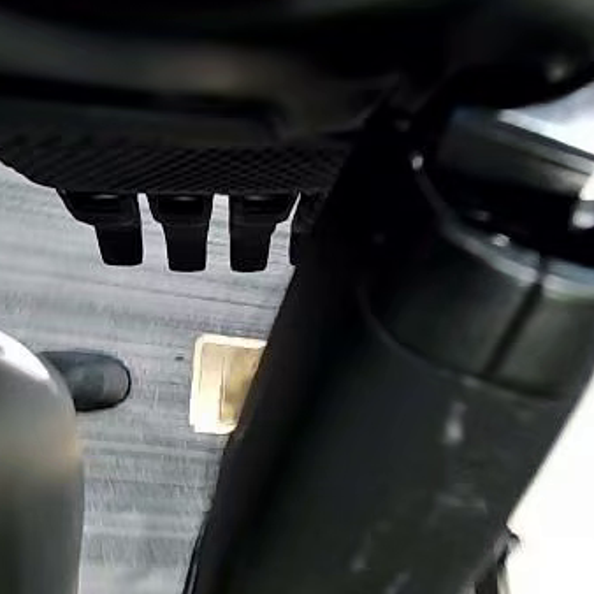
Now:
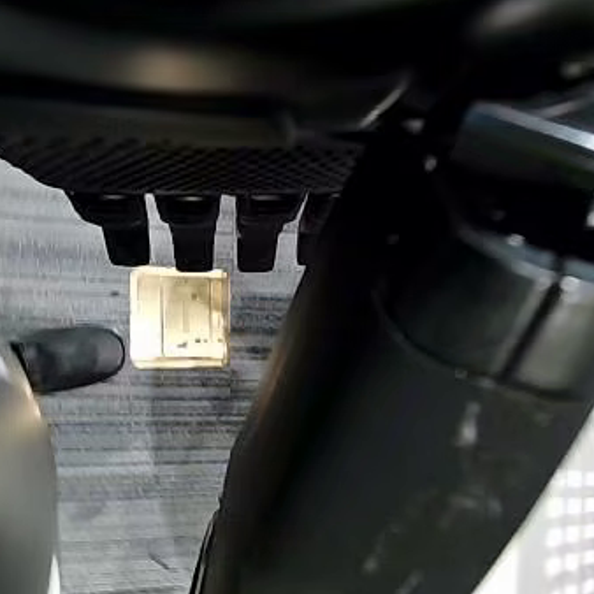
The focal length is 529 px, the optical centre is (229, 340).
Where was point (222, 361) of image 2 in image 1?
hidden
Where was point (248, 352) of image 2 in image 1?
hidden
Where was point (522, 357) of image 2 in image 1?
on the gripper
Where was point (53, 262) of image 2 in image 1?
[126, 324]
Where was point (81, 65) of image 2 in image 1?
on the gripper
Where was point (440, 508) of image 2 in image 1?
on the gripper
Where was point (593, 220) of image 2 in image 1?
on the gripper
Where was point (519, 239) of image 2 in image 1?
on the gripper
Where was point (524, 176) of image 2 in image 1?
on the gripper
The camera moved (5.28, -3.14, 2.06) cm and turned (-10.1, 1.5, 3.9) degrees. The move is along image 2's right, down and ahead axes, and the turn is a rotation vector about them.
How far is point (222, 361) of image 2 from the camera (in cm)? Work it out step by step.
In image 1: hidden, so can't triangulate
Depth ≈ 62.2 cm
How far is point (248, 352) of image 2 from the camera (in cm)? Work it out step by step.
In image 1: hidden, so can't triangulate
Depth ≈ 63.0 cm
